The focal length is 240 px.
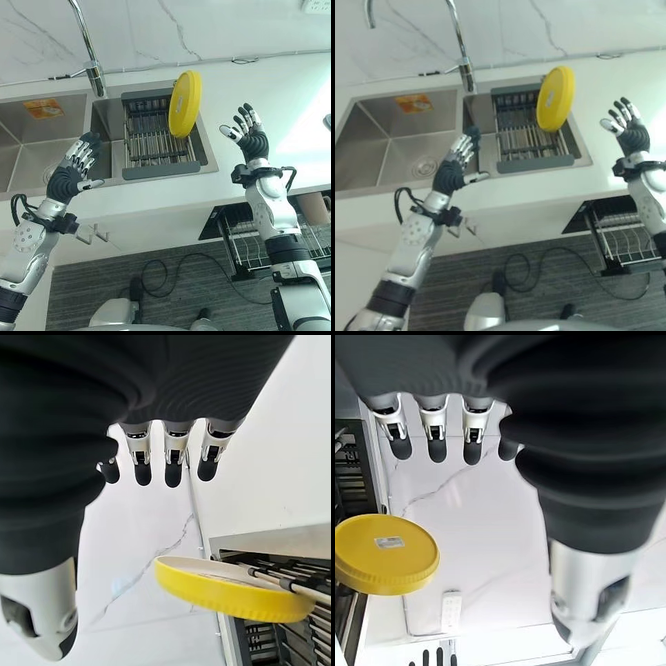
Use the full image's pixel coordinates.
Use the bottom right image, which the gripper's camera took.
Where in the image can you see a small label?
[390,541]

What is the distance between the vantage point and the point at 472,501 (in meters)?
0.738

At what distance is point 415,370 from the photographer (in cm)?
6.9

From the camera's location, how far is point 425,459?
24.88 inches

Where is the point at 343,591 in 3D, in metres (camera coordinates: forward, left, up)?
(0.317, 0.224, -0.129)

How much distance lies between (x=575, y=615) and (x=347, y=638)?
0.317 m

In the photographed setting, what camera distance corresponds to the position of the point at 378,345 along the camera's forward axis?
6.0 cm

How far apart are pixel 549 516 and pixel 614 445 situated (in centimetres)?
2.9

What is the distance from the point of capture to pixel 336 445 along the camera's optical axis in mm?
297

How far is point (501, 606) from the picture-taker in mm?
1032

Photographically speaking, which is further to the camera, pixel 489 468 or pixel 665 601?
pixel 665 601

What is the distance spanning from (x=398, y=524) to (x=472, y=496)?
0.300m

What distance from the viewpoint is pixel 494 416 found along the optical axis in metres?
0.634

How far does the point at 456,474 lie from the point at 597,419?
645 millimetres

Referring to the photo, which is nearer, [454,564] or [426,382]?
[426,382]

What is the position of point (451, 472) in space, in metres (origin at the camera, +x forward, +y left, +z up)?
(0.672, 0.140, 0.081)

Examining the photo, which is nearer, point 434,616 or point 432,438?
point 432,438

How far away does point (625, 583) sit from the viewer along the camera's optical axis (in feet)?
0.274
